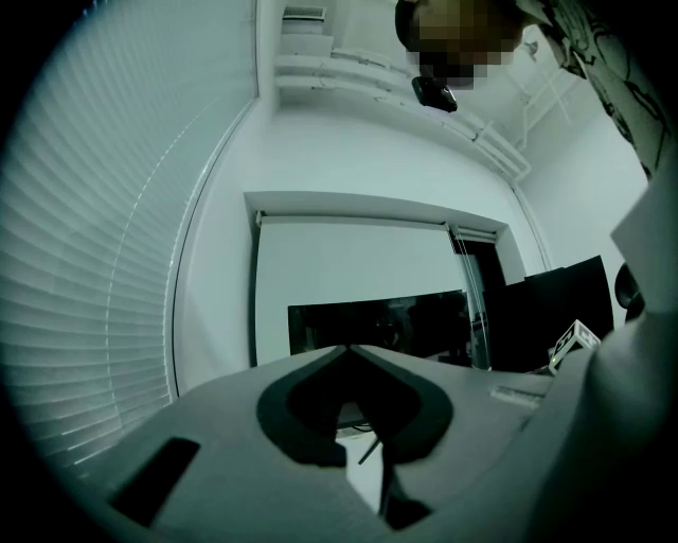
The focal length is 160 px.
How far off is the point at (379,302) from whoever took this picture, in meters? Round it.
From where the picture was taken, the point at (379,302) is about 0.43 meters away.

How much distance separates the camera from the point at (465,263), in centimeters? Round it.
The range from the camera to the point at (465,263) is 126 centimeters.

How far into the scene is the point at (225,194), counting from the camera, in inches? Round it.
Looking through the camera, the point at (225,194) is about 19 inches away.

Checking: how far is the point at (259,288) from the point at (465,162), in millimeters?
As the crow flies, the point at (259,288) to the point at (465,162) is 2226 millimeters.

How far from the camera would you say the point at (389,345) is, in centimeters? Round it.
Seen from the camera, the point at (389,345) lies at a depth of 41 centimeters.

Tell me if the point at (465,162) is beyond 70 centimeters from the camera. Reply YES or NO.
YES

